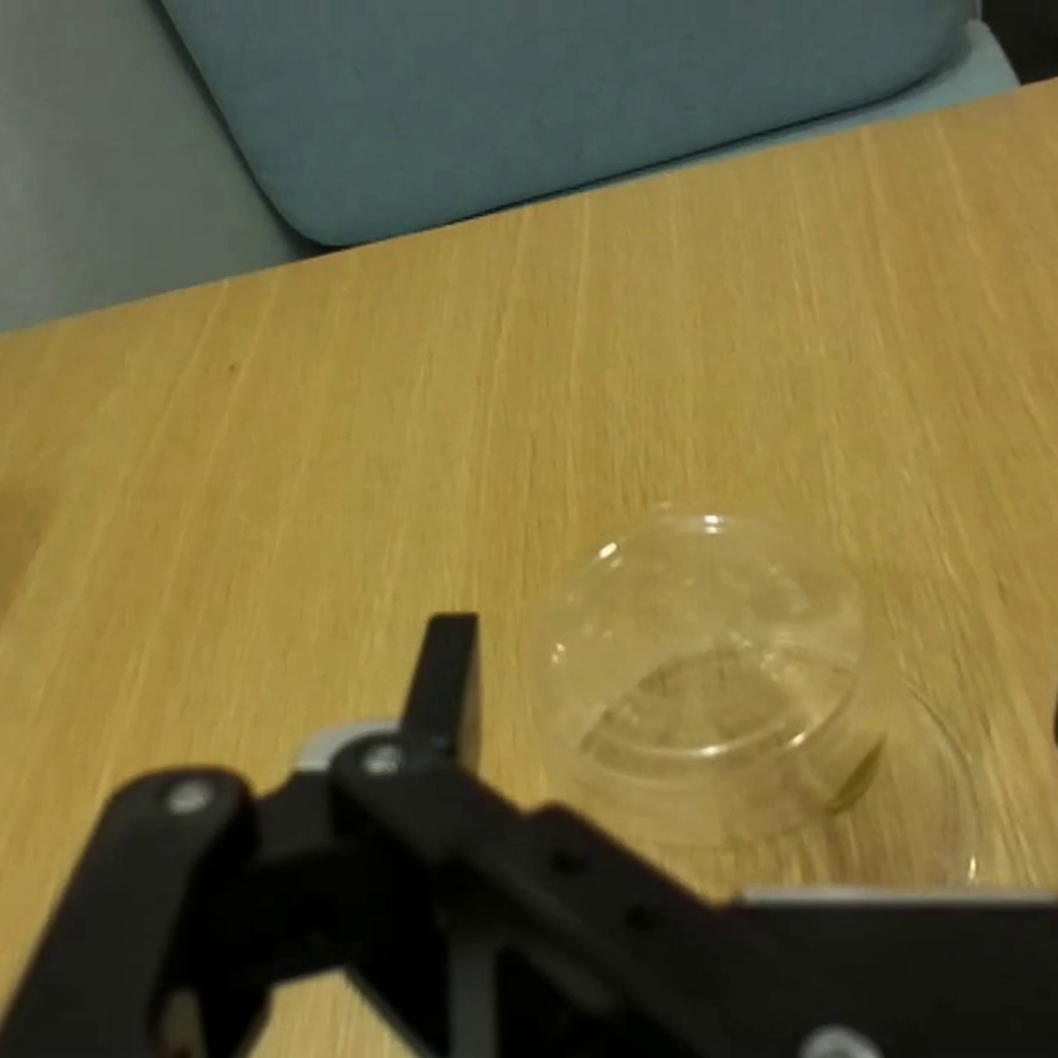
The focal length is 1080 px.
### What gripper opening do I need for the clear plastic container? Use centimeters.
10.3

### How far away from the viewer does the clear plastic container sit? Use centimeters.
26.2

